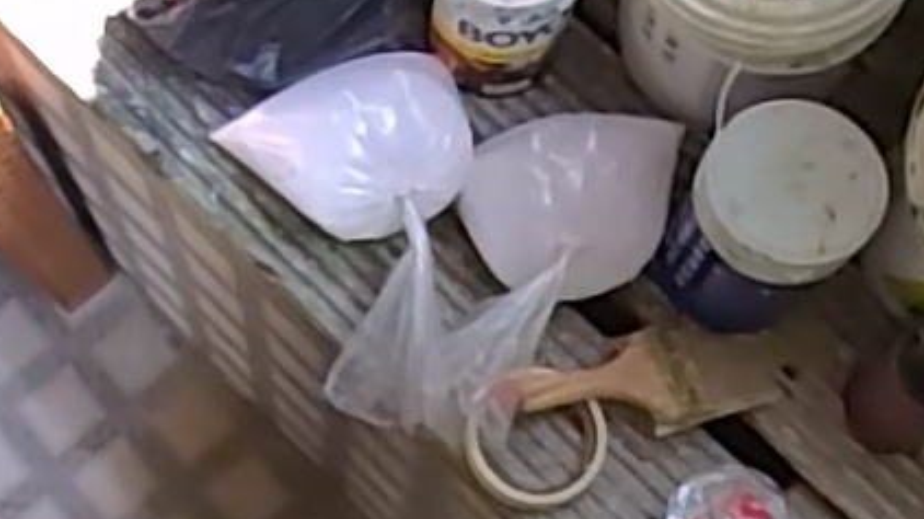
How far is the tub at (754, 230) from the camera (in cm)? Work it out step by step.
Endpoints: (856, 123), (673, 306)
Physical span: about 16.8 cm
Apparent span = sqrt((856 - 673)^2 + (306 - 123)^2) = 259 px
Focal length: about 1400 px
Depth = focal length * physical span / apparent span = 1400 * 16.8 / 259 = 90.8 cm
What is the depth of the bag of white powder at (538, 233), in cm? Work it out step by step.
Endpoints: (625, 115), (376, 426)
Physical span: about 26.8 cm
Apparent span = sqrt((625 - 376)^2 + (426 - 115)^2) = 398 px
Depth = focal length * physical span / apparent span = 1400 * 26.8 / 398 = 94.3 cm
